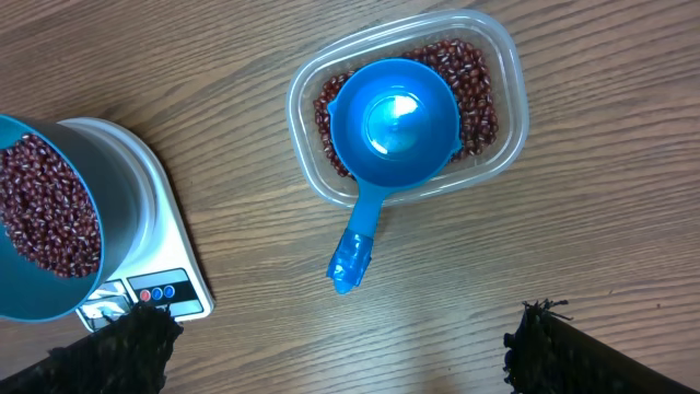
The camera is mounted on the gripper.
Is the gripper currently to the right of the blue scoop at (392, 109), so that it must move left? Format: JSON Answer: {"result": false}
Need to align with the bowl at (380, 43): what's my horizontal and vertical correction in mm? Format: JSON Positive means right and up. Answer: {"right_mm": 21, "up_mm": 65}
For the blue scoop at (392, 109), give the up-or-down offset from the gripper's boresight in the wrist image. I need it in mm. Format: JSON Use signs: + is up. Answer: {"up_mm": 20}
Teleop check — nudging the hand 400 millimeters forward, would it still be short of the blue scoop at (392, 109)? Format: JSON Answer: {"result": false}
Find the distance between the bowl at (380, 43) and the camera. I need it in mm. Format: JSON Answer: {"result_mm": 238}
